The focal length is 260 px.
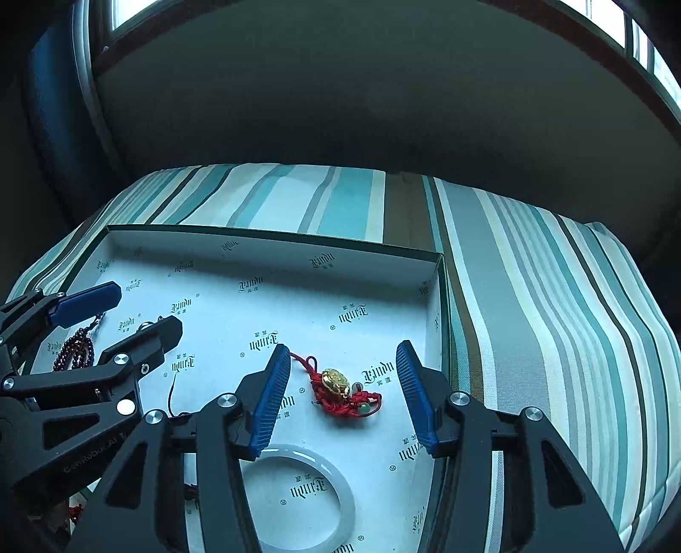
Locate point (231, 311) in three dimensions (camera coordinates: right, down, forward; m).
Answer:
(-0.077, 0.018, 0.167)

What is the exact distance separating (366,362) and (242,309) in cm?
8.9

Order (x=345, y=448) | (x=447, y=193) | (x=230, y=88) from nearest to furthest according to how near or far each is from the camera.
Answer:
(x=345, y=448) → (x=447, y=193) → (x=230, y=88)

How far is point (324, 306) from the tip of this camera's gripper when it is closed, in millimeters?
48

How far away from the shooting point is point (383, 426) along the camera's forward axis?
0.399 feet

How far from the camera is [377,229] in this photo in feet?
0.775

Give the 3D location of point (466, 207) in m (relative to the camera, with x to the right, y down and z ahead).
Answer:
(0.144, -0.090, 0.273)

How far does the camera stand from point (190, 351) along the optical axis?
0.147 metres

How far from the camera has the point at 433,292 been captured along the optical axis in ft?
0.515

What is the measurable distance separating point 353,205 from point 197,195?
0.212 meters

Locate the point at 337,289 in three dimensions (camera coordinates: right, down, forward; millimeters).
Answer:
(-5, 3, 176)

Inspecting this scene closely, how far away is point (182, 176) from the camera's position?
1.125 ft

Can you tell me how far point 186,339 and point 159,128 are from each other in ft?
2.140

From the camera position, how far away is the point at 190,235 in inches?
7.02

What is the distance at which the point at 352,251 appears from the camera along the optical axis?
0.162 metres

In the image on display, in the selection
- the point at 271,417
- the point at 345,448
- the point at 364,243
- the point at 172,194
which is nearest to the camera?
the point at 271,417

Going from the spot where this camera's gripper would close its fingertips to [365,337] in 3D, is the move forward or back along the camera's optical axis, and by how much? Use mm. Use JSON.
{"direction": "forward", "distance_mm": 26}

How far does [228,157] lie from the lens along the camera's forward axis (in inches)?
20.50

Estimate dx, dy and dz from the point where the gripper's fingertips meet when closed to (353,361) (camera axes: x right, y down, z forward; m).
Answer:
(0.004, 0.008, 0.016)

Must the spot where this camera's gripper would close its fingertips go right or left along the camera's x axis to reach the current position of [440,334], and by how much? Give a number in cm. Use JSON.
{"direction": "right", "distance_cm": 5.0}

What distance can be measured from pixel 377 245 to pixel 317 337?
6.7 centimetres

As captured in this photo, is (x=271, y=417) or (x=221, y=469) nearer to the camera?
(x=221, y=469)

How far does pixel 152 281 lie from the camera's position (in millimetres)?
183

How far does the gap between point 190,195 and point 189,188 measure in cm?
2.8

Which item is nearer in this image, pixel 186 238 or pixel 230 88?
pixel 186 238

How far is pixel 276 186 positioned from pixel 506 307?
0.850ft

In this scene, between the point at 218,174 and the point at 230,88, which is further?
the point at 230,88
